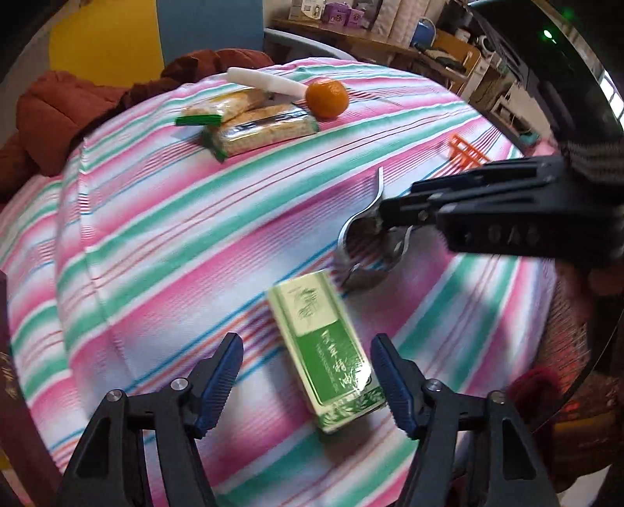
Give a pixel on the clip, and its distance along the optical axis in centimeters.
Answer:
[362, 249], 16.2 centimeters

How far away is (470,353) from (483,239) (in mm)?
114

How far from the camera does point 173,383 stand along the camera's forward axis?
72mm

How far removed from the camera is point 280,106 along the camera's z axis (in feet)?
0.679

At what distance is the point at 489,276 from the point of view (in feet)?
0.564

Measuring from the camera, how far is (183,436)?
0.166ft

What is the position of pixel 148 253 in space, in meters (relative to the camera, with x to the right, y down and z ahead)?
(-0.106, -0.013, 0.136)

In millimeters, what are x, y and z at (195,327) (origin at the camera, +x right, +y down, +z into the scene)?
(-63, 30, 123)

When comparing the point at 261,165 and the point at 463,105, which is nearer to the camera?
the point at 261,165

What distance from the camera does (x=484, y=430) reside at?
0.166ft

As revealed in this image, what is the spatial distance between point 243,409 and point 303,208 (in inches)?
5.39

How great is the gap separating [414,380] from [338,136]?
233mm

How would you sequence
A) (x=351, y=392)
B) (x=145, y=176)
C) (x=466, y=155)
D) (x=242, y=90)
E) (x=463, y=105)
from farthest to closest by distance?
(x=463, y=105) > (x=466, y=155) > (x=242, y=90) > (x=145, y=176) > (x=351, y=392)

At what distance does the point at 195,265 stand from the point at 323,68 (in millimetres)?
406

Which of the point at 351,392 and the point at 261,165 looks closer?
the point at 351,392

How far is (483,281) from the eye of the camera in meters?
0.168

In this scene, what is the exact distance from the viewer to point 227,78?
0.181 m

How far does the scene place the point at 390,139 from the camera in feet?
0.777
